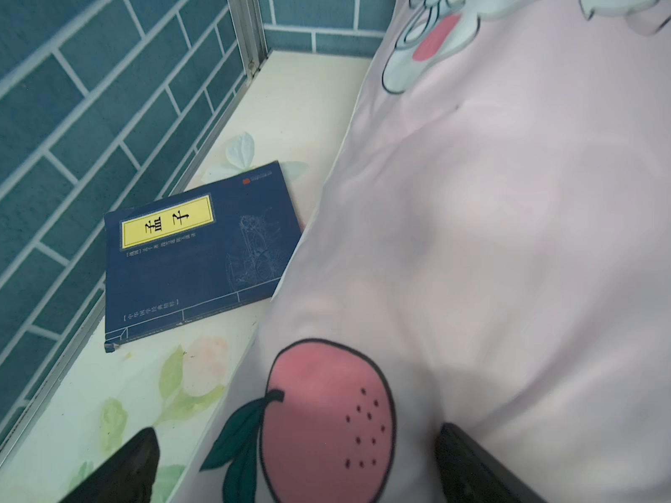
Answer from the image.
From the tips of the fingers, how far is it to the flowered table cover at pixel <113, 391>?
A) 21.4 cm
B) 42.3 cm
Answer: A) 21.4 cm
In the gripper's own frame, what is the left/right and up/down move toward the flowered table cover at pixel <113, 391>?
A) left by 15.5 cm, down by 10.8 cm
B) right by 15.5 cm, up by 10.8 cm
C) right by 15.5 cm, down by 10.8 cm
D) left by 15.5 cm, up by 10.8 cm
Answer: A) left by 15.5 cm, down by 10.8 cm
